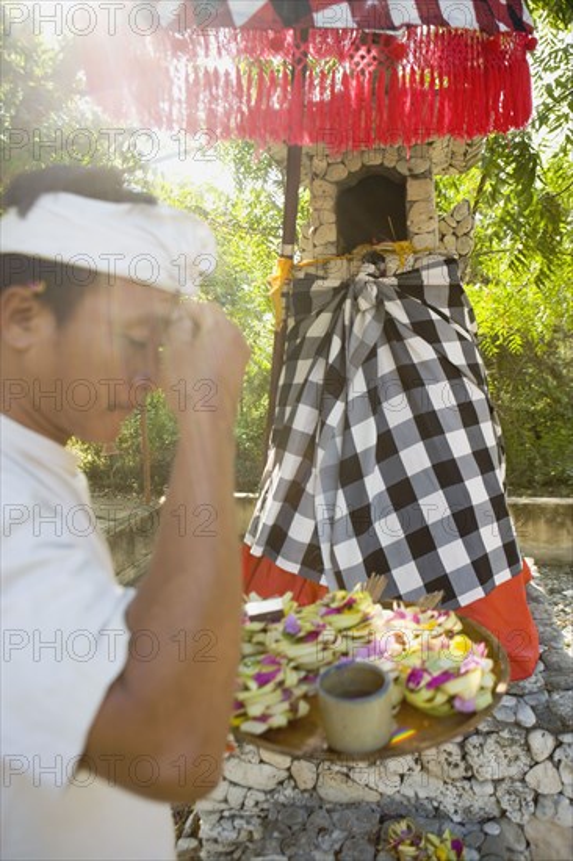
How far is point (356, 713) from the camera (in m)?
1.351
